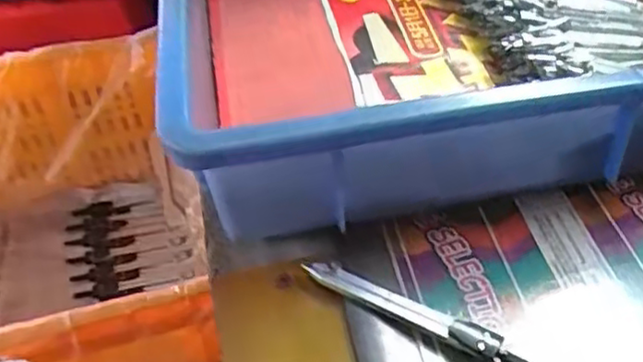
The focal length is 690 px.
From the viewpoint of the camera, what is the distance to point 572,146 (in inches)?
13.35

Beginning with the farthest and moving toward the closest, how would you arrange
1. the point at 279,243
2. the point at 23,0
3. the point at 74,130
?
the point at 23,0 > the point at 74,130 > the point at 279,243

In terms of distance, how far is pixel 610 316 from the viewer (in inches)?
12.02

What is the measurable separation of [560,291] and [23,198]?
0.631 m

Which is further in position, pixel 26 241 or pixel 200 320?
pixel 26 241

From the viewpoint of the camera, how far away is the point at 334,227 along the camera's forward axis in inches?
13.94

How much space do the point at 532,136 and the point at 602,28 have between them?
137 mm

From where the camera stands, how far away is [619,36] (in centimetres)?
41.2

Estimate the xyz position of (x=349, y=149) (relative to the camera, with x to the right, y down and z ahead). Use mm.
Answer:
(13, -14, 304)

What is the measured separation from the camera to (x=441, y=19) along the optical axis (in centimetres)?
50.0

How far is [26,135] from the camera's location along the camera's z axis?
75.8cm

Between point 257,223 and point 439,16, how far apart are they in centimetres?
24.2

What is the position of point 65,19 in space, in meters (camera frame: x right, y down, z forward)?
(-0.290, -0.187, 0.875)

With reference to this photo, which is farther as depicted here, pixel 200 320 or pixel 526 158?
pixel 200 320

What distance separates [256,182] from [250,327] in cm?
7.8

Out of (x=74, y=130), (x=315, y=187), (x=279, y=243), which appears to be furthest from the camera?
(x=74, y=130)

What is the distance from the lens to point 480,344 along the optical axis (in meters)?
0.292

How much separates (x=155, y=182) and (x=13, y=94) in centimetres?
17.3

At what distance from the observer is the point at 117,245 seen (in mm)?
800

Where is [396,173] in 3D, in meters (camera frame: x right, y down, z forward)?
(0.036, -0.004, 0.328)

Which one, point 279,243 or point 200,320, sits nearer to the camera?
point 279,243

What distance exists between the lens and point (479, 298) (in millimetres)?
321

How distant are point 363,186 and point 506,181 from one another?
7.8 cm
